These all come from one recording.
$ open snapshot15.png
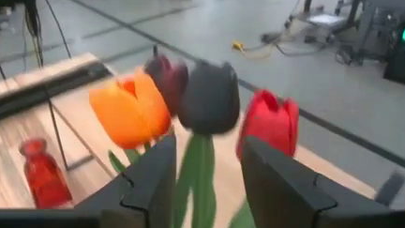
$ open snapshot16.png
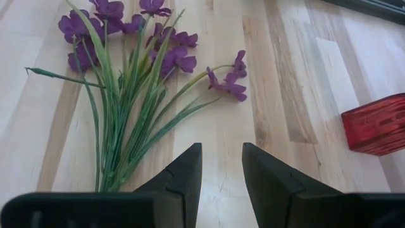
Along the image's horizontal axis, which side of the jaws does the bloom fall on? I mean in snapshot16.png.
Left.

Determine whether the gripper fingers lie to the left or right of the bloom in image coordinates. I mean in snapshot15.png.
Left.

